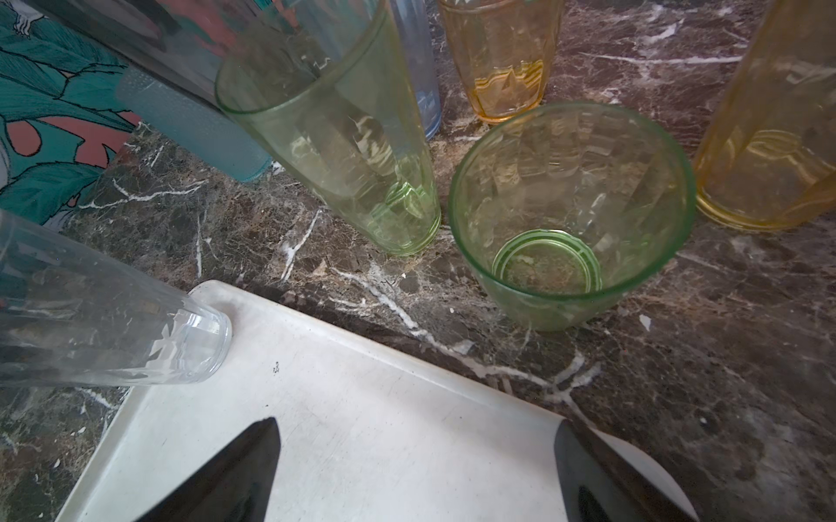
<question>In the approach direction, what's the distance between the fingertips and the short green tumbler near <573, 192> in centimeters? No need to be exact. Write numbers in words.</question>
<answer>Ten centimetres.</answer>
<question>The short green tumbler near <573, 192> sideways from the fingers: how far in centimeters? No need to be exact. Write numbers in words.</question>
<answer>Right by nine centimetres.</answer>
